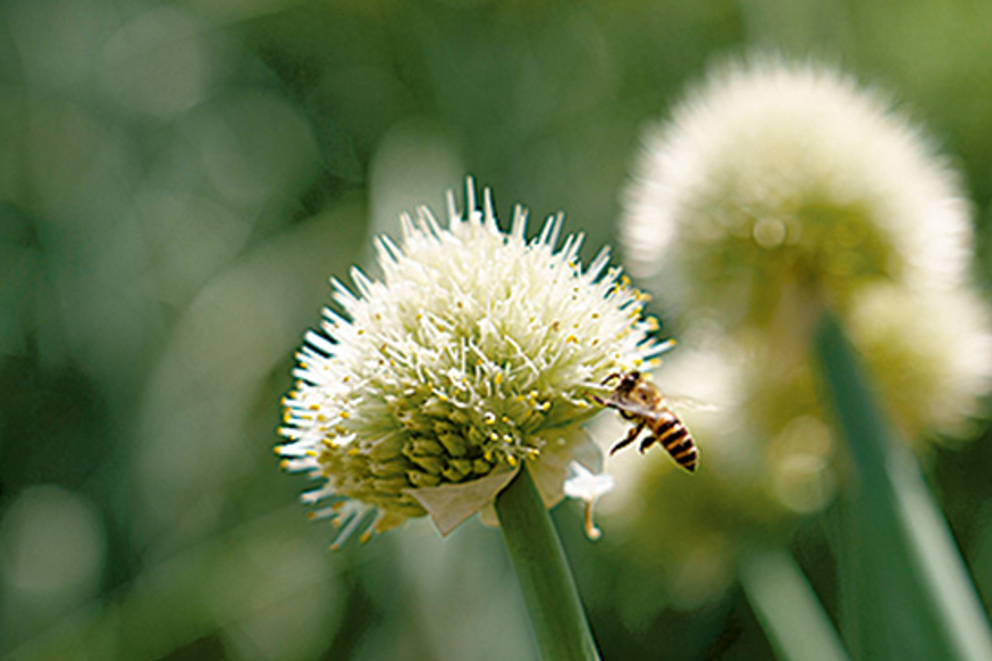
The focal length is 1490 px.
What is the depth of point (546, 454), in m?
0.14
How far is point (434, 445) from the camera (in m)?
0.14
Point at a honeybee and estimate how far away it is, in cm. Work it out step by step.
Position in the image: (648, 417)
Edge pixels: (608, 376), (694, 470)
Apparent size = √((694 − 608)² + (470 − 376)²) = 127 px
Physical size ≈ 1.3 cm
Distance from the camera = focal length × physical size / apparent size = 1490 × 1.3 / 127 = 15.3 cm
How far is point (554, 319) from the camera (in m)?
0.14
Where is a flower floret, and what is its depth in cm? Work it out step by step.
Position in the image: (459, 361)
Edge pixels: (284, 456), (616, 270)
Apparent size = √((616 − 284)² + (456 − 270)²) = 381 px
Physical size ≈ 3.7 cm
Distance from the camera = focal length × physical size / apparent size = 1490 × 3.7 / 381 = 14.5 cm
